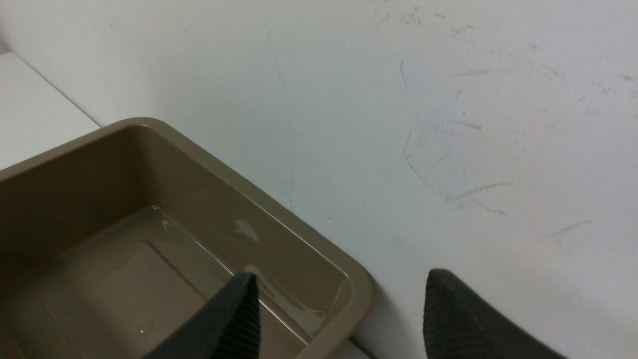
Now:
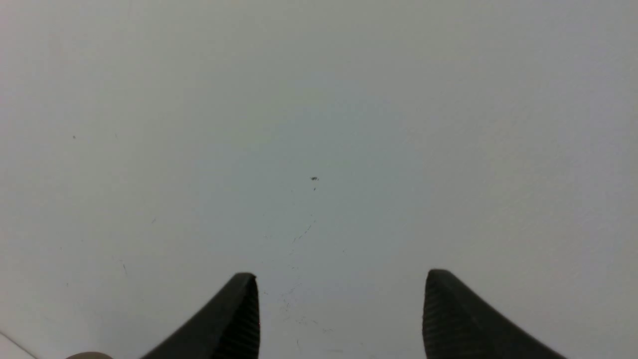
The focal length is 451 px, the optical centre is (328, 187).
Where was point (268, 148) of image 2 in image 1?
out of view
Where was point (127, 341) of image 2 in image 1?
[181, 100]
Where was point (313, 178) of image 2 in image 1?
out of view
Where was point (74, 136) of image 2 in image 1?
out of view
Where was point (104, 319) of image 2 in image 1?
[155, 71]
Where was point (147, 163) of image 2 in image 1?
out of view
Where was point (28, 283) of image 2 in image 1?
[81, 35]
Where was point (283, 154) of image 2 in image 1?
out of view
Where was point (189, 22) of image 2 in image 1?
out of view
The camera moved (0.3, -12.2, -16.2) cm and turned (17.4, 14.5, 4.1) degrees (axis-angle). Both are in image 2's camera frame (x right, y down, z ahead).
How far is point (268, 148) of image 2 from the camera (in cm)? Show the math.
Same point in image 1: out of view, so can't triangulate
Estimated depth: about 34.1 cm
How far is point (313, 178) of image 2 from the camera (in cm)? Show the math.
Same point in image 1: out of view, so can't triangulate
Estimated depth: about 33.0 cm
